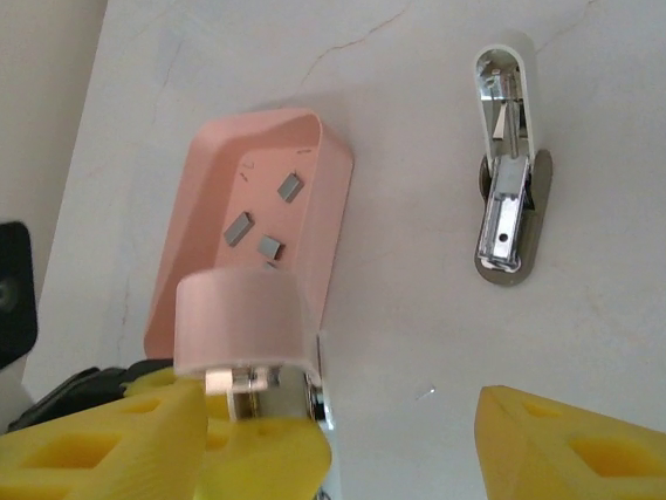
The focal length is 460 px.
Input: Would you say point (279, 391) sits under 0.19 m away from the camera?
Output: Yes.
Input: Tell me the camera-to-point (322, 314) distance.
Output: 0.291 m.
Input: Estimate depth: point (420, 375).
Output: 0.245 m.
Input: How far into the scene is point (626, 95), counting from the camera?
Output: 0.211 m.
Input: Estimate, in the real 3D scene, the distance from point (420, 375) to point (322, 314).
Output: 0.075 m.
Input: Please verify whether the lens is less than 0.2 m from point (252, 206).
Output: No.
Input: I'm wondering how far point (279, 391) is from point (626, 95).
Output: 0.206 m.
